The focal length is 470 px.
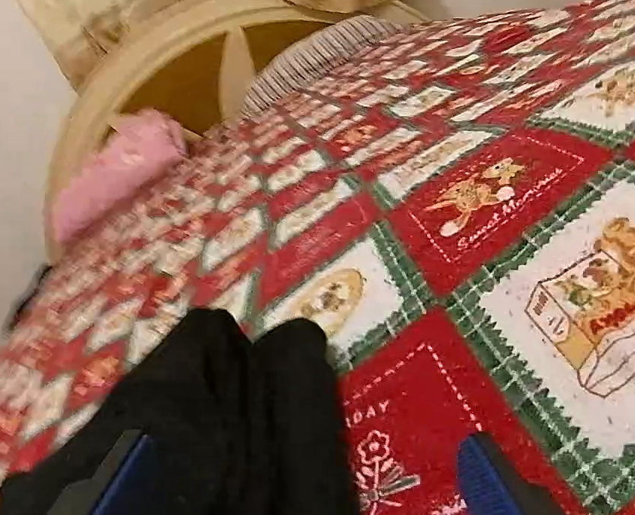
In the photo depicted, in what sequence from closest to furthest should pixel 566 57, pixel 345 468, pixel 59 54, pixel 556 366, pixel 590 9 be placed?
pixel 556 366
pixel 345 468
pixel 566 57
pixel 590 9
pixel 59 54

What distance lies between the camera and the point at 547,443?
0.10m

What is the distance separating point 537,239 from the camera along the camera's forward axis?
0.15 meters

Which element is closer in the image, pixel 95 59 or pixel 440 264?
pixel 440 264

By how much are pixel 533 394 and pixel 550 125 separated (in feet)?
0.49

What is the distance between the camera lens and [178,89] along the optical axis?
5.648 feet

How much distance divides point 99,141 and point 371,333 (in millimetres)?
1902

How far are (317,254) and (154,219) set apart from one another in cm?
72.6

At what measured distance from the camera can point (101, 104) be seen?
5.584 feet

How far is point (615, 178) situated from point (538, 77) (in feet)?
0.90

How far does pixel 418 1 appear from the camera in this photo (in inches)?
67.27

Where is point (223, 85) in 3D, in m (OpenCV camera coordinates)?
(-0.368, -0.697, 1.746)

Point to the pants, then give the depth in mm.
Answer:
(239, 507), 125 mm

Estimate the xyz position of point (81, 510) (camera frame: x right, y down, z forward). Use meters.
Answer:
(-0.045, 0.047, 0.071)

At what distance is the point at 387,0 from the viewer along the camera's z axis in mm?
1651

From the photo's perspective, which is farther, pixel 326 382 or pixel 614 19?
pixel 614 19

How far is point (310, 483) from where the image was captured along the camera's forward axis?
5.15 inches

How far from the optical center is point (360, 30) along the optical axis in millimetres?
1397
